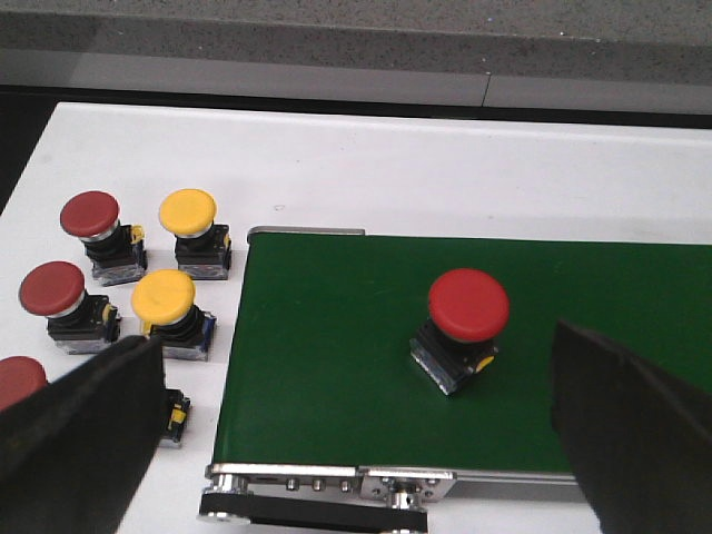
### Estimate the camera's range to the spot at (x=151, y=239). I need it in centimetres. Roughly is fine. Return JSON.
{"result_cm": 45}

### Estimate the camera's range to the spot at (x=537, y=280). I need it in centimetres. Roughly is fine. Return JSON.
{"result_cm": 35}

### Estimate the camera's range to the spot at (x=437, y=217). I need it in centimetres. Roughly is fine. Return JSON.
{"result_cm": 46}

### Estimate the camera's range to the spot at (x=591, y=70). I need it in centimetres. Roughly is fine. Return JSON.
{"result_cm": 47}

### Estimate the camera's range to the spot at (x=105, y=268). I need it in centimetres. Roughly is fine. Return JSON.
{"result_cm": 40}

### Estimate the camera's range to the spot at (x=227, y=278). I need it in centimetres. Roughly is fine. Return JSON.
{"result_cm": 43}

